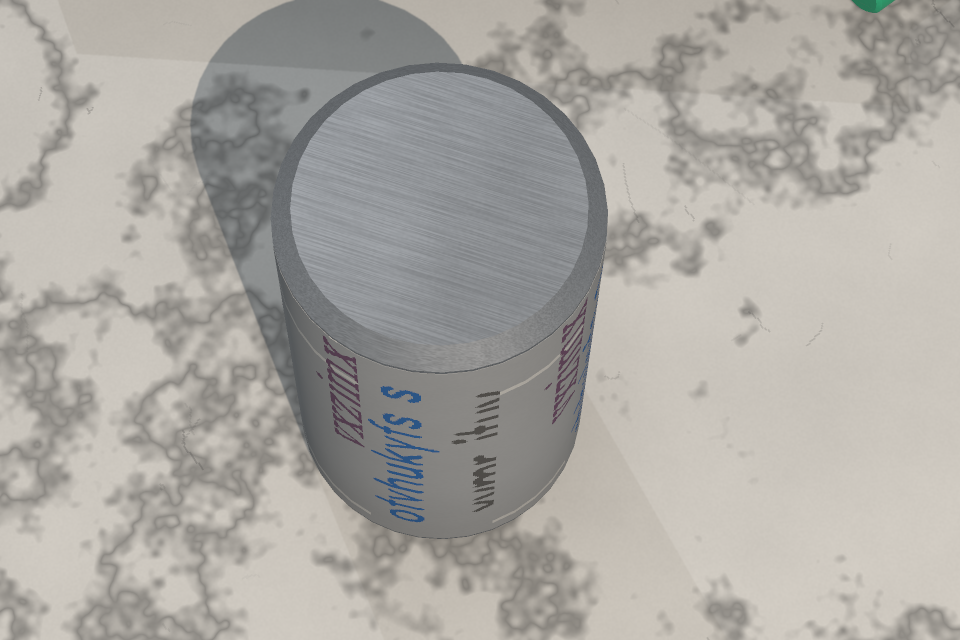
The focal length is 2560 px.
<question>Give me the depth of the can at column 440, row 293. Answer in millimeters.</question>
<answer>490</answer>
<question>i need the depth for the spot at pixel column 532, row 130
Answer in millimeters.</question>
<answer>503</answer>
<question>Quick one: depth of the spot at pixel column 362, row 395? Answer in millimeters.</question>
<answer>512</answer>
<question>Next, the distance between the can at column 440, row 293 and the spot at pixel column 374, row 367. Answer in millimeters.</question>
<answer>19</answer>
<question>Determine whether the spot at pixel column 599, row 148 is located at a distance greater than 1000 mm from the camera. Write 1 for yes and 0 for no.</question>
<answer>0</answer>
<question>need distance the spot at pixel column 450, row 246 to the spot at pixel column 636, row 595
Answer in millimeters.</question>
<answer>135</answer>
